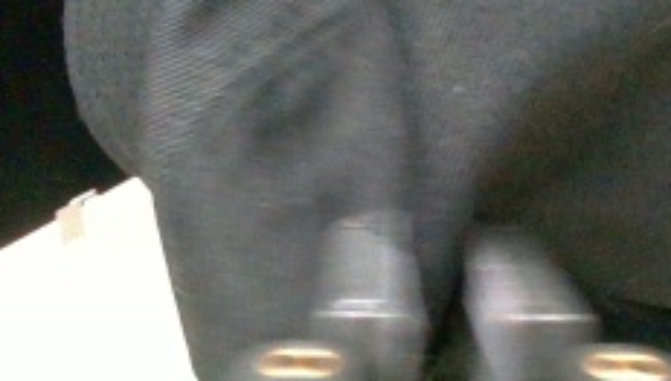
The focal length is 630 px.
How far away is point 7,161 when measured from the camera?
1.057 metres

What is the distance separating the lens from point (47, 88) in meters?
1.008

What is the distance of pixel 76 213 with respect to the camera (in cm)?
47.2

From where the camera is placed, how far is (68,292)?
0.420m

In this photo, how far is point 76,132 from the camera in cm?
106.2

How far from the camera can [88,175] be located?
111.6 centimetres

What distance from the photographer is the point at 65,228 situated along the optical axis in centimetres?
46.3

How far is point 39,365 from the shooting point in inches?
15.25
